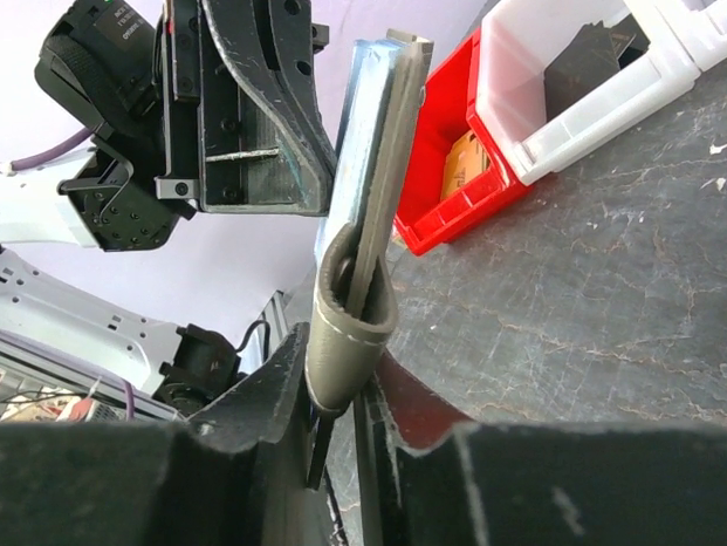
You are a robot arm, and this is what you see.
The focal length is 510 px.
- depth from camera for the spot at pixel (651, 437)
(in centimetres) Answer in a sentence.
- It's roughly 3.4 cm from the lens.
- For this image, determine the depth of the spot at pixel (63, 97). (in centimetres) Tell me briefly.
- Somewhere near 29.1 cm.
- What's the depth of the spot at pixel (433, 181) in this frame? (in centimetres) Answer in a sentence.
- I'd say 51.0 cm.
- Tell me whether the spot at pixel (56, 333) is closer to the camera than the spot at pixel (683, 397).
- no
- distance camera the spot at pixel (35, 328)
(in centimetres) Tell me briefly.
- Somewhere near 45.5 cm.
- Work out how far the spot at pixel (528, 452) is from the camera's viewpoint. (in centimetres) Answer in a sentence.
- That's 3.3 cm.
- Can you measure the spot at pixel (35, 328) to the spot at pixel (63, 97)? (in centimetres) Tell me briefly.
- Best guess: 26.1 cm.
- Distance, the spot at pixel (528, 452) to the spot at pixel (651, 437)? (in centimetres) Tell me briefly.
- Looks like 0.9 cm.
